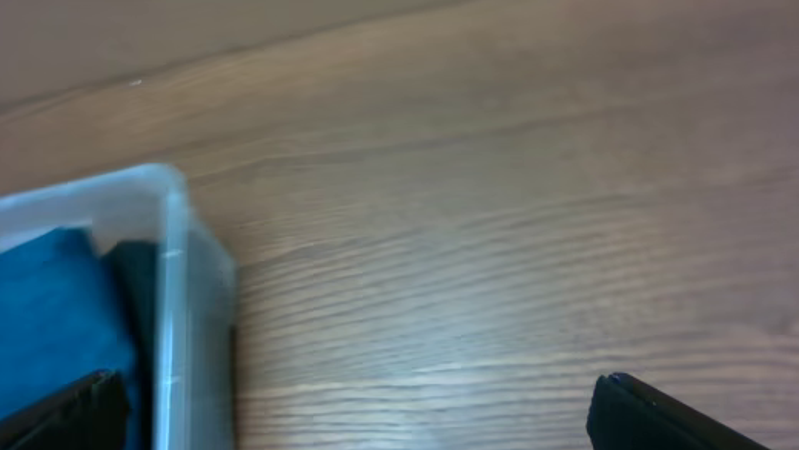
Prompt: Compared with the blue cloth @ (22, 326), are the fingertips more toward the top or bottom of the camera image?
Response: bottom

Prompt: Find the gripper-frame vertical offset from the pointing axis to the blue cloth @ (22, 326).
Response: down by 0.140 m

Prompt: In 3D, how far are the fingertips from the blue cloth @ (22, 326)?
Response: 0.341 m

